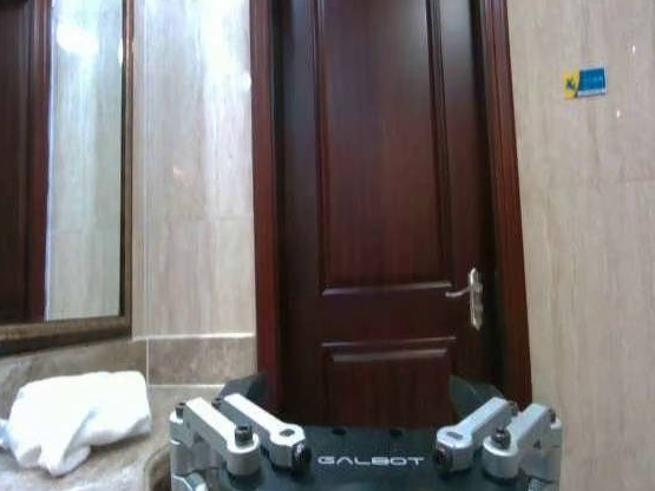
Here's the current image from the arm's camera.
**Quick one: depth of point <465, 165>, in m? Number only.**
1.3

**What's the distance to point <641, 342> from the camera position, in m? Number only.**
1.1

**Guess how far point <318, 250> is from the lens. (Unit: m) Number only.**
1.3

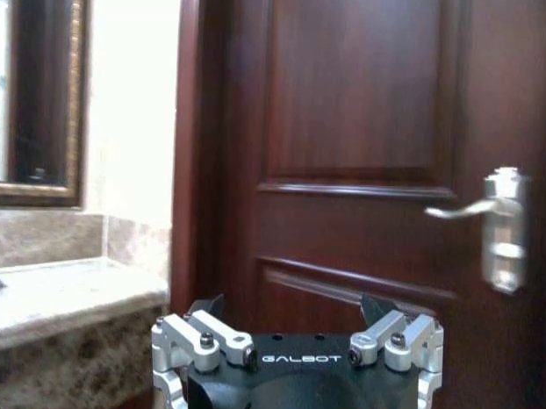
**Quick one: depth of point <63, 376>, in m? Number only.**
0.6

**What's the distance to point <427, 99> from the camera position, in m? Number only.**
0.5

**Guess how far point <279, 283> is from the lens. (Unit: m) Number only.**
0.7

